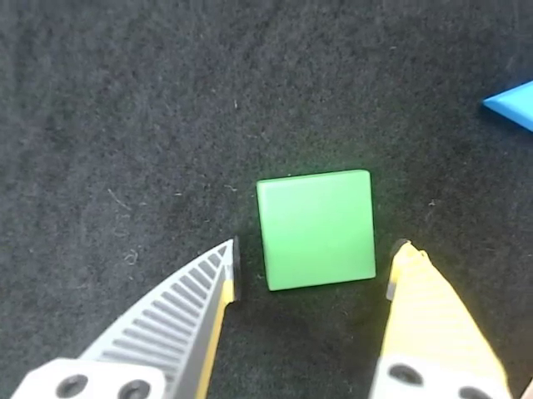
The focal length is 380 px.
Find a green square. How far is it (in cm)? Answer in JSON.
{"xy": [316, 229], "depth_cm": 12.7}
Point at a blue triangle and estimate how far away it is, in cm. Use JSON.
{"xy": [510, 105], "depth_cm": 12.8}
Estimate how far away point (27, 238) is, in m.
0.130
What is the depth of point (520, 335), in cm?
14.7
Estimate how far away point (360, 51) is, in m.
0.132
